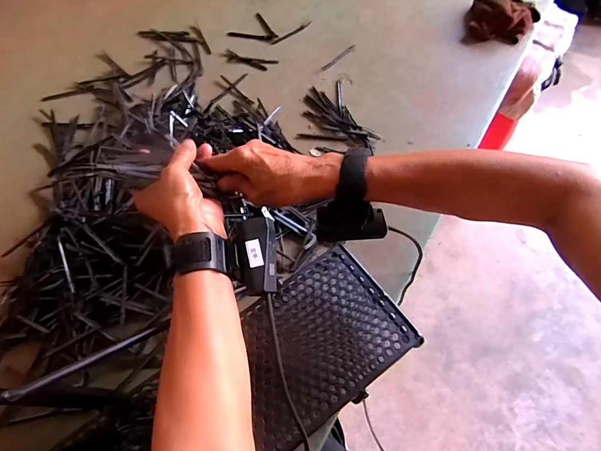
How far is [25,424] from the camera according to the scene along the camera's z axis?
48.3 cm

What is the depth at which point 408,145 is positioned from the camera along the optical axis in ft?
2.039

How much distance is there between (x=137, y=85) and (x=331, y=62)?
1.173 ft

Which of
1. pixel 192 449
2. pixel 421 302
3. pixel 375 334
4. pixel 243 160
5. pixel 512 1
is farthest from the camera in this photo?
pixel 421 302

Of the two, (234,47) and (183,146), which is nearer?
(183,146)

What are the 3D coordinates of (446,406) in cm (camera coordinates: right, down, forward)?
(36.1, 44.5, 95.9)

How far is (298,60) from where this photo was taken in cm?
71.6

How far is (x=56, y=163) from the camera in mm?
629

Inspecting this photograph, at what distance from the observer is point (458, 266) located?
1.121m

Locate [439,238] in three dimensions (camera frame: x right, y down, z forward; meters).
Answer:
(0.414, 0.039, 1.143)

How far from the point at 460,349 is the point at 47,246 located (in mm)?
963

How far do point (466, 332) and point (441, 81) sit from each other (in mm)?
683

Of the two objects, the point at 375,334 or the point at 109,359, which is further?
the point at 109,359

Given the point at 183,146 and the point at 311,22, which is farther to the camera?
the point at 311,22

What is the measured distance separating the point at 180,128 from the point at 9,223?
30.6cm

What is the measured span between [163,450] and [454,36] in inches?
31.57

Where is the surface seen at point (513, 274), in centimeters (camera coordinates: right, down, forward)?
(59.4, 13.6, 107.2)

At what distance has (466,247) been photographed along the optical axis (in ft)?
3.633

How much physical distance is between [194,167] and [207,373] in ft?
0.718

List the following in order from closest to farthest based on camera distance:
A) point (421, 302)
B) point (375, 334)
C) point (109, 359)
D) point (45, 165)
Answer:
1. point (375, 334)
2. point (109, 359)
3. point (45, 165)
4. point (421, 302)

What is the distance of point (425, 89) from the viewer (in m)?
0.676

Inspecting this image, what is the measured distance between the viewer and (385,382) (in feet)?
3.291

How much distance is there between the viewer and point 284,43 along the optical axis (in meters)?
0.739
